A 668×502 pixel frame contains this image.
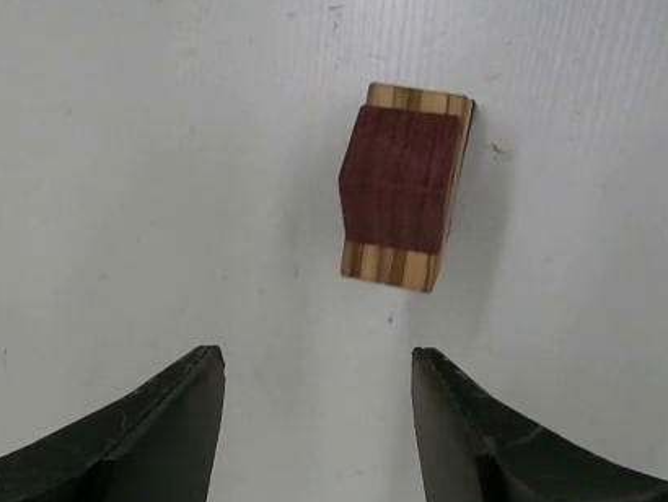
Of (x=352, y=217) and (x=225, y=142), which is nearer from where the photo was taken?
(x=352, y=217)

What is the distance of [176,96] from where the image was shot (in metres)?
0.294

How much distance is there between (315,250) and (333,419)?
84 mm

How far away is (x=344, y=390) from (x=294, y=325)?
0.039 m

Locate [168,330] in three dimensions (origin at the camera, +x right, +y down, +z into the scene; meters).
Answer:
(-0.083, 0.040, 0.318)

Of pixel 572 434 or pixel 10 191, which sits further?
pixel 10 191

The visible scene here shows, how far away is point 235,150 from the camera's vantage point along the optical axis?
11.51 inches

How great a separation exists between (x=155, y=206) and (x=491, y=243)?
0.157 metres

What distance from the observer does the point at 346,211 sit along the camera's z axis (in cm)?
18.3

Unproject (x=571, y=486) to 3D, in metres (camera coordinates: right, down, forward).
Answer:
(0.026, 0.025, 0.067)

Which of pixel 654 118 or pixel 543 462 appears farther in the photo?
pixel 654 118

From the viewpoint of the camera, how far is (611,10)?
247mm

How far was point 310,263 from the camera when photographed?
0.294 metres

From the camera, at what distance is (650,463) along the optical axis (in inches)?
10.79

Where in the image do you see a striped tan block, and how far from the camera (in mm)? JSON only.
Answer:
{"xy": [390, 266], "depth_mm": 195}

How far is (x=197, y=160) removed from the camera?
0.298 meters

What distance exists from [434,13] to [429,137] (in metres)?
0.106

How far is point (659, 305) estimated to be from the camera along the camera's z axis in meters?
0.262
